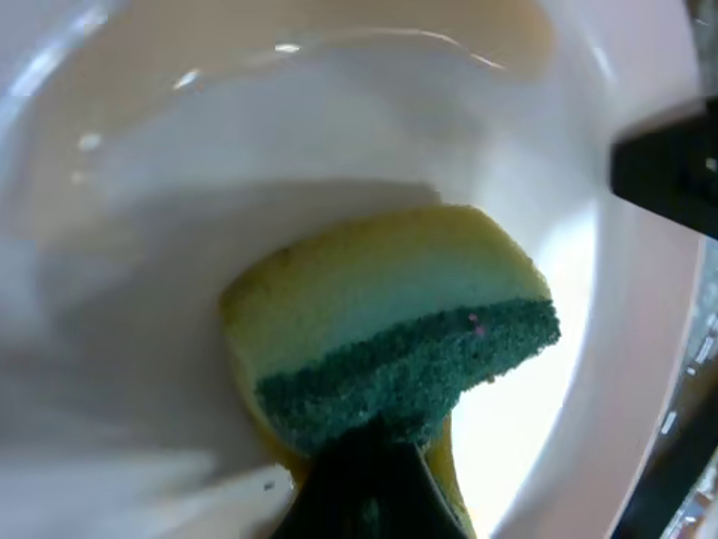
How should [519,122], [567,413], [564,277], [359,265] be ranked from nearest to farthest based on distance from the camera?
[359,265] < [519,122] < [564,277] < [567,413]

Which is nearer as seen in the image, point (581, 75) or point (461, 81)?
point (461, 81)

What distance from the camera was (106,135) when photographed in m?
0.068

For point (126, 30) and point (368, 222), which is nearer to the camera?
point (126, 30)

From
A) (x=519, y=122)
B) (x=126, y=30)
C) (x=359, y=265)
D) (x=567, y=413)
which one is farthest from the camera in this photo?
(x=567, y=413)

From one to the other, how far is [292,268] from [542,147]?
0.072 metres

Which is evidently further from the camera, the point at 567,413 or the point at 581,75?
the point at 567,413

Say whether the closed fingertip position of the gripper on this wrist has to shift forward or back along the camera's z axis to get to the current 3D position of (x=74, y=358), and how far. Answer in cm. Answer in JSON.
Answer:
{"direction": "back", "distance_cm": 1.8}

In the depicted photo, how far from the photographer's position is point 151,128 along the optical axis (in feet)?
0.230

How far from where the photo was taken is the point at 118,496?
0.276 ft

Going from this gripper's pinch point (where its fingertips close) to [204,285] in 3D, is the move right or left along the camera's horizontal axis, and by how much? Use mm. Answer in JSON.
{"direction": "left", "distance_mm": 27}

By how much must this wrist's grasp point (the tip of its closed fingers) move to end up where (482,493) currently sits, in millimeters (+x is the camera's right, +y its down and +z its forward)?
(36, 34, 50)

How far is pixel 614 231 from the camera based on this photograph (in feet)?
0.490

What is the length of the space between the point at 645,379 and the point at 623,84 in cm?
10.7

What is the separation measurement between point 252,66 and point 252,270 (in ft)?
0.109

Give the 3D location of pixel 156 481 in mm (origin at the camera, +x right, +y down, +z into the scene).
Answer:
(-36, 38, 88)

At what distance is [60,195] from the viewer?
0.068m

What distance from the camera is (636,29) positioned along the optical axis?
0.129 metres

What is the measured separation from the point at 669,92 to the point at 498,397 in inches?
4.19

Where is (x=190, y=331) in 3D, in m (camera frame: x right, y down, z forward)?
(-0.029, 0.011, 0.083)

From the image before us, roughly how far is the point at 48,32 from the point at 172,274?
0.118 ft

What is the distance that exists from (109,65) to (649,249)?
165 millimetres

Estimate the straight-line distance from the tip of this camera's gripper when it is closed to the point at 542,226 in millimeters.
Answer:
74

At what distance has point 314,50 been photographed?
8.0 centimetres

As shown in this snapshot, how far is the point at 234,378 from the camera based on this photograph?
90 mm

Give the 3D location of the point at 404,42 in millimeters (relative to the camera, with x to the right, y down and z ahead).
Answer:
(8, -41, 88)

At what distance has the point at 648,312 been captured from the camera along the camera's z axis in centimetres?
17.1
